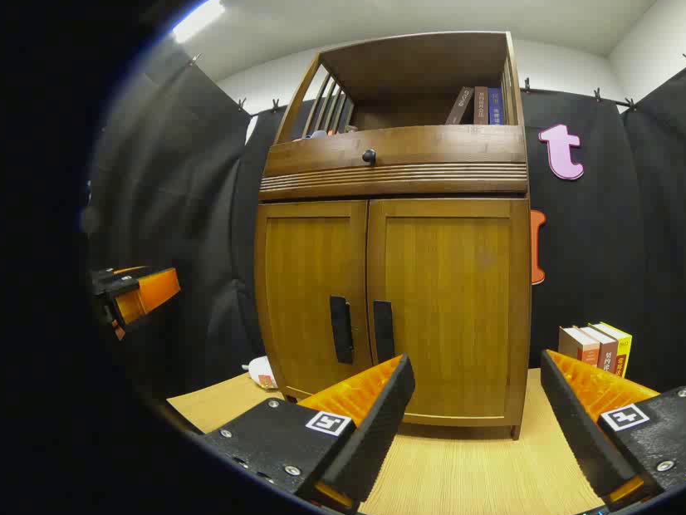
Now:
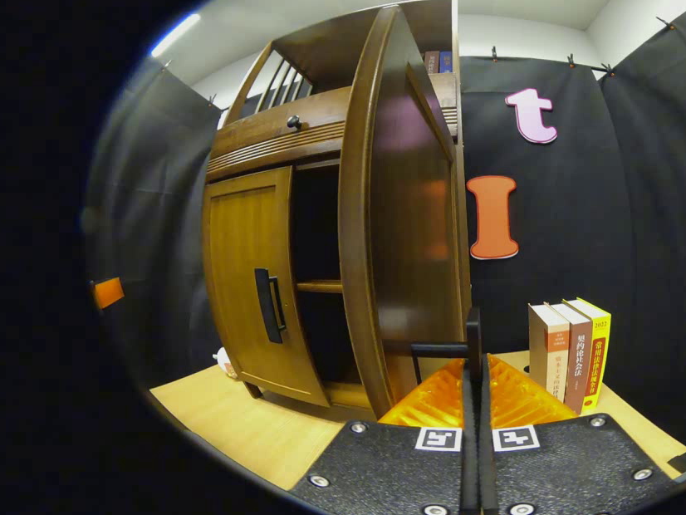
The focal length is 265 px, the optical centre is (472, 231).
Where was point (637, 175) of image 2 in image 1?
[653, 211]
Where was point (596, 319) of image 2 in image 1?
[620, 339]
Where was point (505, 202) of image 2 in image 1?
[536, 234]
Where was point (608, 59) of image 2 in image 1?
[631, 93]
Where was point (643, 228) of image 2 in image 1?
[656, 259]
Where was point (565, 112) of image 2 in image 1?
[592, 149]
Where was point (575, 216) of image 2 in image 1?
[597, 247]
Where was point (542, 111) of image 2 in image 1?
[571, 148]
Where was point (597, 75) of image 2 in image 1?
[620, 109]
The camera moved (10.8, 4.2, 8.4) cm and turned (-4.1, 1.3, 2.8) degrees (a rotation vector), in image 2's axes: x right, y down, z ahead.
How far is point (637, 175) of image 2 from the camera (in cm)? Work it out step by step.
Match in image 1: (653, 211)
Lens distortion: too large to triangulate
Depth by eye ≈ 88.0 cm
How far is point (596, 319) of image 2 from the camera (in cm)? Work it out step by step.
Match in image 1: (620, 339)
Lens distortion: too large to triangulate
Depth by eye ≈ 42.2 cm
